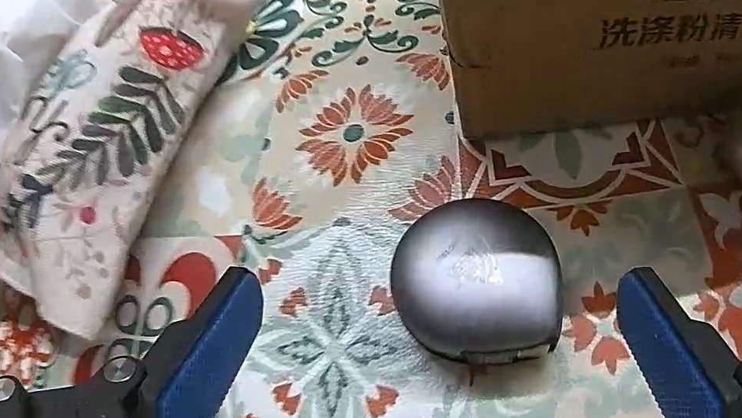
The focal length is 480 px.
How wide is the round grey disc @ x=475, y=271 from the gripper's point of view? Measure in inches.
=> 2 in
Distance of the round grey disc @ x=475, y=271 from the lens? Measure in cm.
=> 14 cm
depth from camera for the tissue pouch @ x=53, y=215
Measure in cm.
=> 14 cm
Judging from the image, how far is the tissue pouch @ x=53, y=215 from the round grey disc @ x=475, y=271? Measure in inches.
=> 7 in
